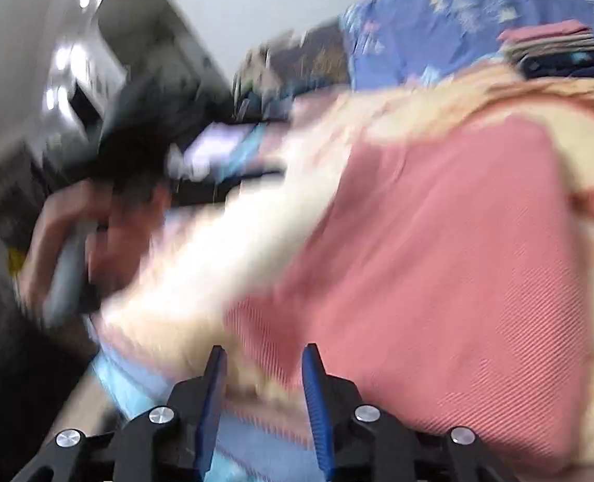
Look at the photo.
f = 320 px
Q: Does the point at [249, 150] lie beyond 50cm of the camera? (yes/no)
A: Yes.
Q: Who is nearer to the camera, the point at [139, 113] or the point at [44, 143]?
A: The point at [139, 113].
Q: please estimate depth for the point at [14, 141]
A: 294.8cm.
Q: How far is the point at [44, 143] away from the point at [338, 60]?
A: 427.8cm.
